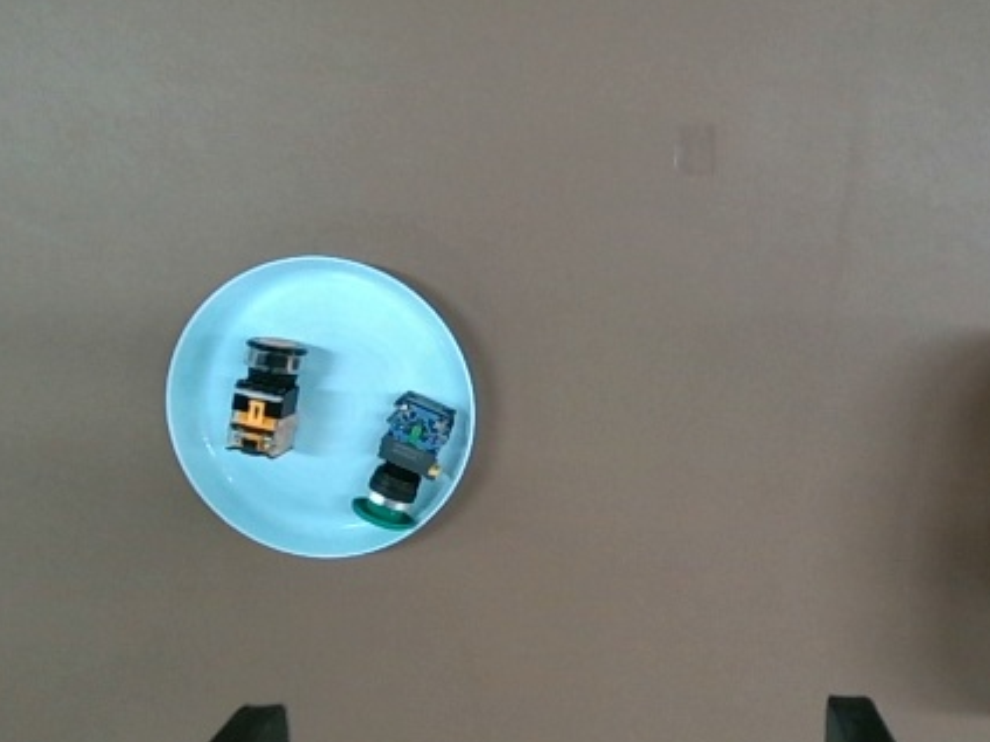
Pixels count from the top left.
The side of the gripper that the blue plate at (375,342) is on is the left.
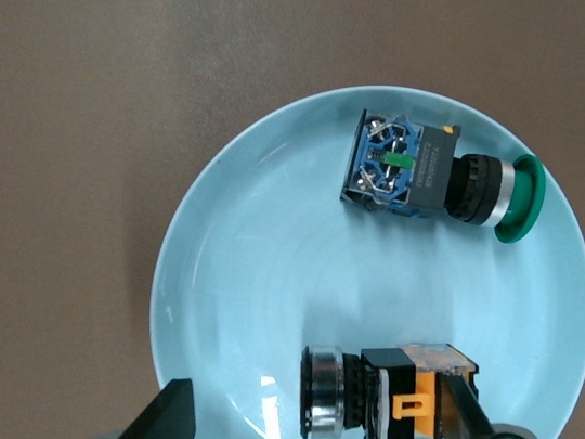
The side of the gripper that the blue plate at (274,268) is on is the left.
